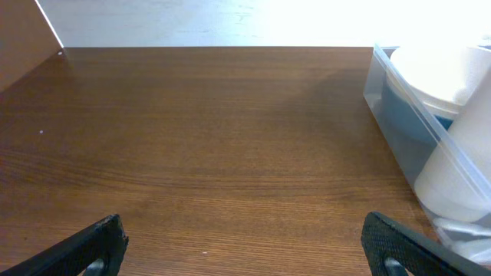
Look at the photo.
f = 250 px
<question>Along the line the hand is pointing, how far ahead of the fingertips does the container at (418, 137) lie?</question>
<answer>18.2 centimetres</answer>
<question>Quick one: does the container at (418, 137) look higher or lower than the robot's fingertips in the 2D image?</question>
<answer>higher</answer>
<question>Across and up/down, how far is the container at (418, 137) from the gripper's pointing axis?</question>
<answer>19.5 centimetres right, 5.0 centimetres down</answer>
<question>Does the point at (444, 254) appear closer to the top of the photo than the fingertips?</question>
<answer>no</answer>
